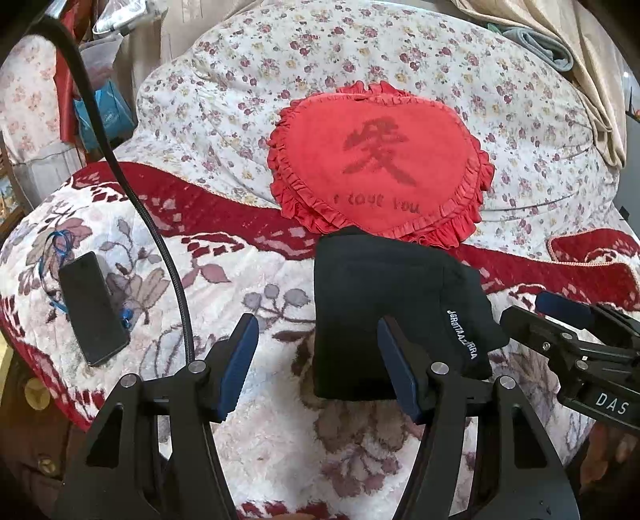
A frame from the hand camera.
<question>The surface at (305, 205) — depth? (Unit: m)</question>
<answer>Around 0.402 metres.</answer>
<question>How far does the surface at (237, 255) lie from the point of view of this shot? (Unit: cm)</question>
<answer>About 33.9 centimetres.</answer>
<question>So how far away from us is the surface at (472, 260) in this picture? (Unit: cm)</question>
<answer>Close to 33.8 centimetres.</answer>
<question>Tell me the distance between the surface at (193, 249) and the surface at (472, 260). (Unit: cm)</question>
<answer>Just about 44.8 centimetres.</answer>
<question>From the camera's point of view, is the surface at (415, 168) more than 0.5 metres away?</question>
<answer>no</answer>
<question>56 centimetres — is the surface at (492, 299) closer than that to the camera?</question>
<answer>yes</answer>
